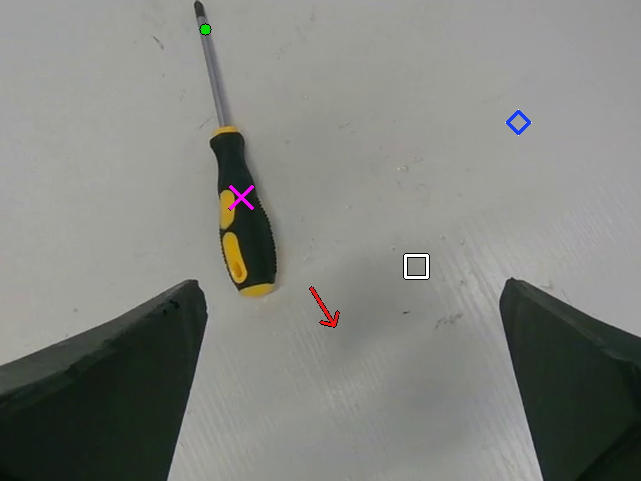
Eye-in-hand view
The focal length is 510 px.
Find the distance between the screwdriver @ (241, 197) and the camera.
11.8 inches.
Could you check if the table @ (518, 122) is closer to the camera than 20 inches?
Yep.
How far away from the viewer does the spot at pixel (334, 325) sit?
11.7 inches.
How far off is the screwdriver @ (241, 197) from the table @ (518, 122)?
6.7 inches.
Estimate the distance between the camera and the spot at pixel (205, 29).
13.5 inches.
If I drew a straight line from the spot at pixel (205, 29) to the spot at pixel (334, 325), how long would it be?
8.4 inches.
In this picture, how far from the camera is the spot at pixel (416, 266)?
11.5 inches.
